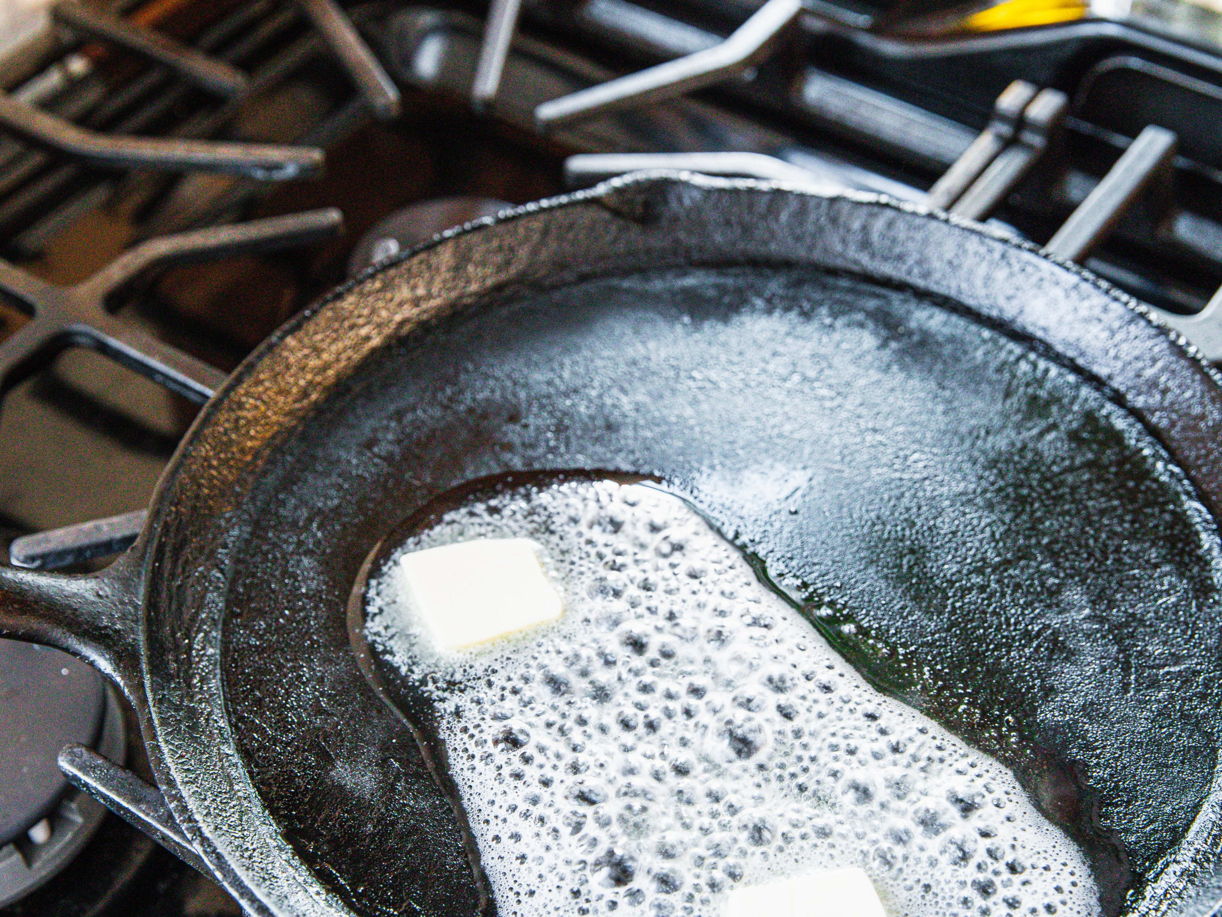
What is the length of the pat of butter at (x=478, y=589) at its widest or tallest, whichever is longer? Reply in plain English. The longest side of the pat of butter at (x=478, y=589) is approximately 3.6 centimetres.
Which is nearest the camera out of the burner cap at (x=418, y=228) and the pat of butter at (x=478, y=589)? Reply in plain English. The burner cap at (x=418, y=228) and the pat of butter at (x=478, y=589) differ in depth, and the closer of them is the pat of butter.
